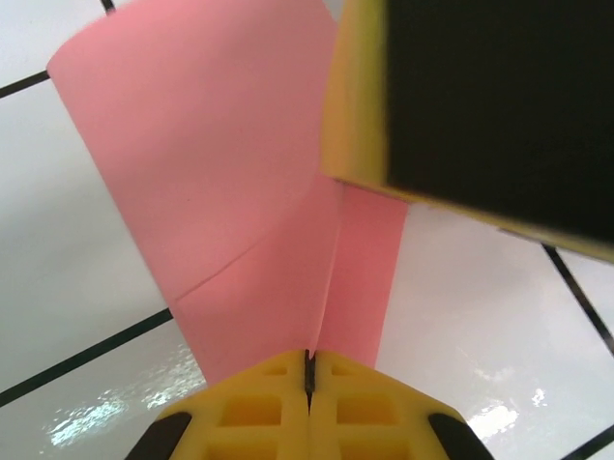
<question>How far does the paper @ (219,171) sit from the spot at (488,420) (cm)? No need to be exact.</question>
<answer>Approximately 12 cm</answer>
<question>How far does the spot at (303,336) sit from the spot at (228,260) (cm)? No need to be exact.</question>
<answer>Approximately 4 cm</answer>
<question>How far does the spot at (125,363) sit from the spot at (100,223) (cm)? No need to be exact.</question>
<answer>Approximately 5 cm</answer>
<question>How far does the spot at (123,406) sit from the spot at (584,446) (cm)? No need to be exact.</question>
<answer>Approximately 15 cm</answer>
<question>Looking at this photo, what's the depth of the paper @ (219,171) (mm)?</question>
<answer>Approximately 135 mm</answer>
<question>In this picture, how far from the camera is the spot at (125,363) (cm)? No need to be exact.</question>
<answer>Approximately 12 cm</answer>
